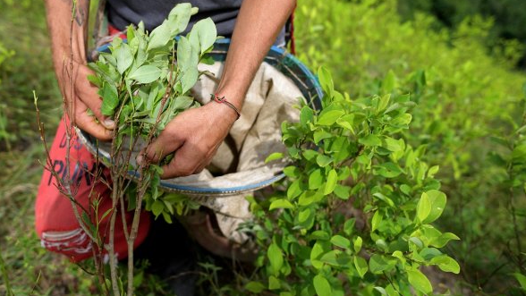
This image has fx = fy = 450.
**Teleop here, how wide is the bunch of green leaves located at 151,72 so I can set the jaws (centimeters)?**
14.8 centimeters

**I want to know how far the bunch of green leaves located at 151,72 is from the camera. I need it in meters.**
0.611 meters

